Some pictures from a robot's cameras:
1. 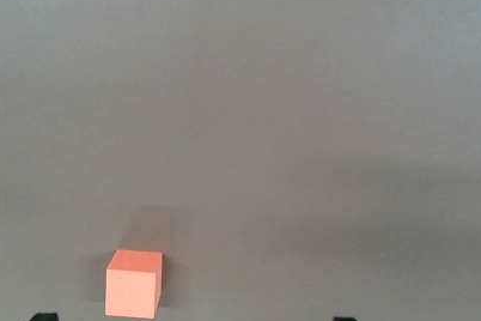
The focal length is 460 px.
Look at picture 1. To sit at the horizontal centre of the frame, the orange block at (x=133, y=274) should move right.
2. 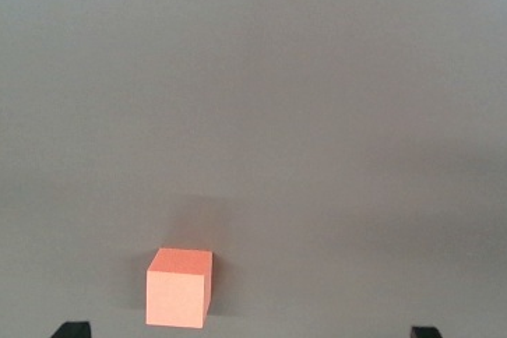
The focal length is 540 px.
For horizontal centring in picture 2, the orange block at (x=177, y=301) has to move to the right.
